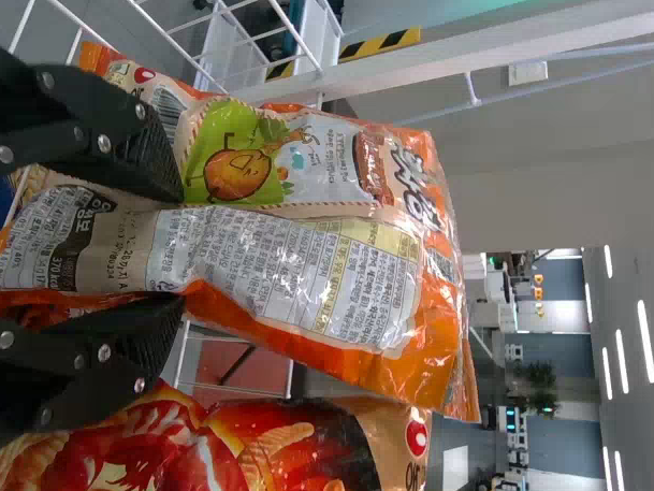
Operator: Length of the straight line joining the shrimp bag located at (293, 453) and the orange bag located at (304, 260)? Reply in plain English.
Robot: 0.070 m
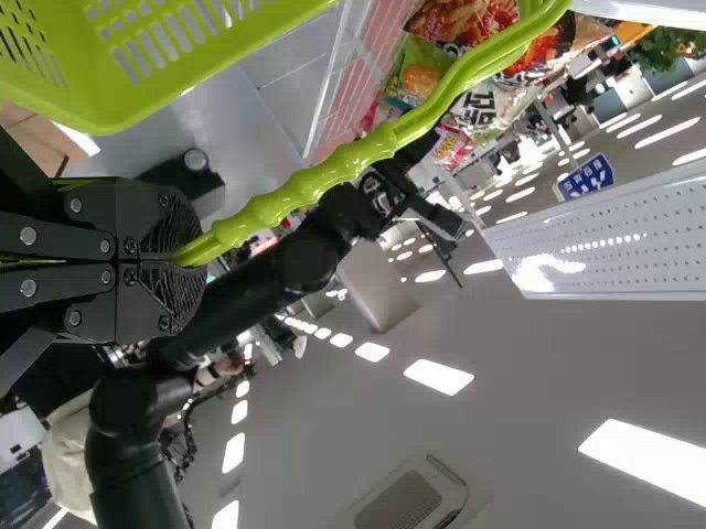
Operator: Length of the straight line joining pixel (248, 36) and pixel (445, 63)? Reply in plain English.
Robot: 0.437 m
